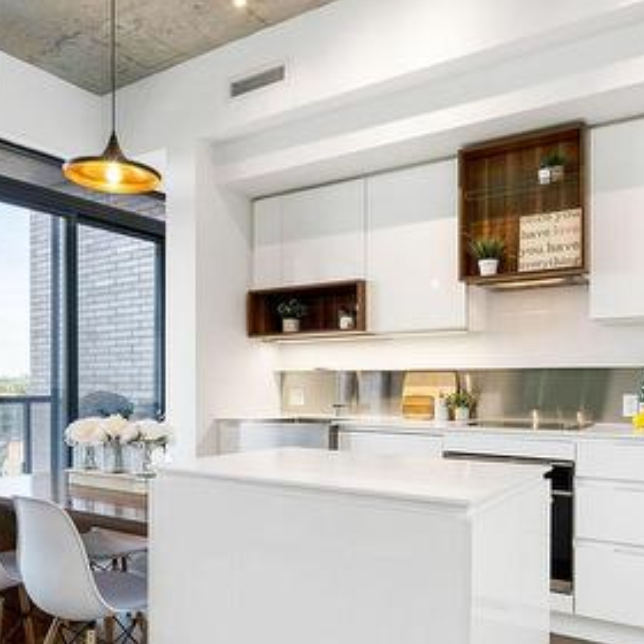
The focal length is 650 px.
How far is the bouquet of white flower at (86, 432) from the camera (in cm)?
267.8
